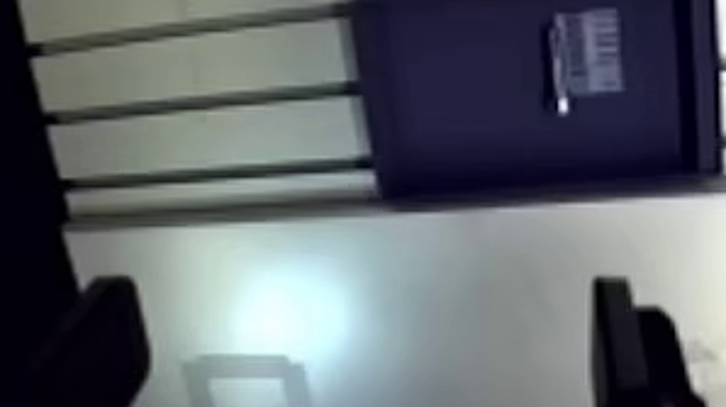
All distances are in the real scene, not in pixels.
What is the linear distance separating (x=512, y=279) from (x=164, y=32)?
10.99 inches

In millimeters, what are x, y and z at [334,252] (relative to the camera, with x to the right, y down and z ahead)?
(-18, 32, 617)

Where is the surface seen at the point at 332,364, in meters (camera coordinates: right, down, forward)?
(-0.023, 0.113, 0.655)

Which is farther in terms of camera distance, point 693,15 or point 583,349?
point 583,349

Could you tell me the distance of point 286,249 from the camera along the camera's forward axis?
0.624 m

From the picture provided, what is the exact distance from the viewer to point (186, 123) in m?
0.616

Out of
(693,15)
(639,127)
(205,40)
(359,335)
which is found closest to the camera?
(693,15)

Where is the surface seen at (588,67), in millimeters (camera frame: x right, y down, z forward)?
(132, -81, 538)

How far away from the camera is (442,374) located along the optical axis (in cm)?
64.0

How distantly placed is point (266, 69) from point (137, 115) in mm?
103

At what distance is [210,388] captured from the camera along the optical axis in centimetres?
68.7

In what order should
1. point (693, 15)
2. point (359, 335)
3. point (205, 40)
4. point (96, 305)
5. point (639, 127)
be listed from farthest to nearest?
1. point (359, 335)
2. point (205, 40)
3. point (639, 127)
4. point (693, 15)
5. point (96, 305)

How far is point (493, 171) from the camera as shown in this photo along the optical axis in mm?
578

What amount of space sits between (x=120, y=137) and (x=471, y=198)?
245 millimetres

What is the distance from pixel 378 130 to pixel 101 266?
239 millimetres

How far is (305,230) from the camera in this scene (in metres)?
0.615

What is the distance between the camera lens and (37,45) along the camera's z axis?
0.614 meters

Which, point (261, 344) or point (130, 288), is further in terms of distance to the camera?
point (261, 344)

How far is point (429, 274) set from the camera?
610 millimetres

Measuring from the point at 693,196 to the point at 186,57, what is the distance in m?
0.334

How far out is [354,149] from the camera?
1.960 feet

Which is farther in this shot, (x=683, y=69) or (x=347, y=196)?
(x=347, y=196)

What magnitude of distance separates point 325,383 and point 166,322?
0.406 ft
